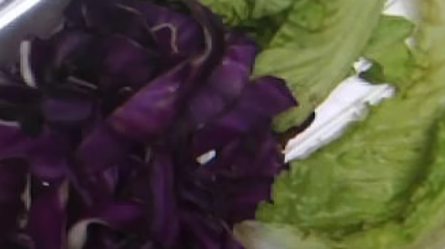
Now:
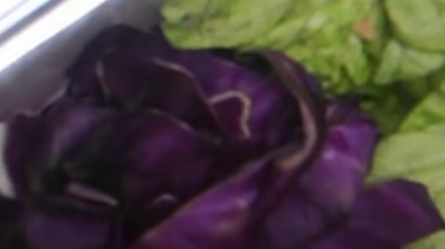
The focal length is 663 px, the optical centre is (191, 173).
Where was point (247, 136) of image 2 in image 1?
[175, 51]
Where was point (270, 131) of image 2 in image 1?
[191, 50]
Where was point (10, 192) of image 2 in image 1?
[33, 84]
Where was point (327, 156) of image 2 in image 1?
[225, 63]
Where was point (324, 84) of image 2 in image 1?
[223, 20]
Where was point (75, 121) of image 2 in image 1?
[70, 40]
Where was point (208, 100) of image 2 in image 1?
[150, 29]
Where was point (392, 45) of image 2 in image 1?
out of view
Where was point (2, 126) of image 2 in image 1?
[27, 43]
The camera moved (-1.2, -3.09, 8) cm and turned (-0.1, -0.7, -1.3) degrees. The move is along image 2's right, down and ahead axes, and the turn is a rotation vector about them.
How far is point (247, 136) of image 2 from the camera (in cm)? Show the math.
In image 1: (175, 51)
Lens distortion: small
With the camera's turn undone = (175, 51) rotated by (0.1, 0.7, 1.3) degrees = (186, 50)
Shift in y = 50 - 136 = -86 px
Pixels from centre = 50 - 173 = -123 px
Depth = (focal length · move down - pixels from centre · move ahead) / shift = (663 · (-3.09) - (-123) · 8) / (-86) = (-2048.67 - (-984)) / (-86) = -1064.67 / (-86) = 12.4 cm
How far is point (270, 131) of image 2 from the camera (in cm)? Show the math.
In image 1: (191, 50)
Lens distortion: small
With the camera's turn undone = (191, 50) rotated by (0.1, 0.7, 1.3) degrees = (202, 49)
Shift in y = 49 - 131 = -82 px
Pixels from centre = 49 - 173 = -124 px
Depth = (focal length · move down - pixels from centre · move ahead) / shift = (663 · (-3.09) - (-124) · 8) / (-82) = (-2048.67 - (-992)) / (-82) = -1056.67 / (-82) = 12.9 cm
